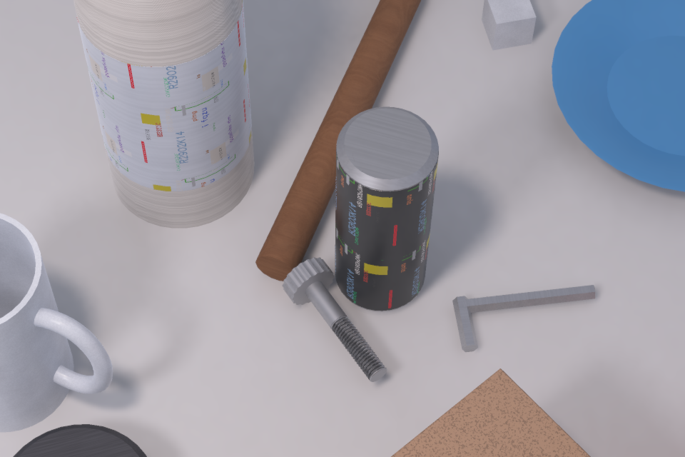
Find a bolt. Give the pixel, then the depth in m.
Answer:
[315,290], 0.853 m

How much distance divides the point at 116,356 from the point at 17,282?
0.073 meters

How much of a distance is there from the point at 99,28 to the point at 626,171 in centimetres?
33.5

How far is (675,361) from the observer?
0.853 metres

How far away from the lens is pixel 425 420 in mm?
832

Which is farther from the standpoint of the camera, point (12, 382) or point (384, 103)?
point (384, 103)

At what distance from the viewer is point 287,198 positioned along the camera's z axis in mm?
886

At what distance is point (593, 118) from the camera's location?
93.0cm

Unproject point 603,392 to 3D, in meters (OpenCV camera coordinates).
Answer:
(0.147, 0.092, 0.842)

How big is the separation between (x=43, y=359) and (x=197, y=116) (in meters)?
0.153

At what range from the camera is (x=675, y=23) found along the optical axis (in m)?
0.978

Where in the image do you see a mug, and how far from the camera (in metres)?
(35,339), 0.767 metres

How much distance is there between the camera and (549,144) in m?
0.934

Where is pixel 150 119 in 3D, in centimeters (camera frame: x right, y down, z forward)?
(-10.4, -5.9, 80.6)

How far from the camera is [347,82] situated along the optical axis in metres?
0.928

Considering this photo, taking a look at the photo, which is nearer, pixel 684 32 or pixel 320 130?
pixel 320 130

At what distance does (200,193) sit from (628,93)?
11.20 inches

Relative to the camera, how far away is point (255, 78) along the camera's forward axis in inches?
37.77

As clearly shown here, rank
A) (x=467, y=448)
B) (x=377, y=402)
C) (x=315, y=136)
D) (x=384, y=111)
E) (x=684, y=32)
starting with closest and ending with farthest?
(x=467, y=448), (x=384, y=111), (x=377, y=402), (x=315, y=136), (x=684, y=32)
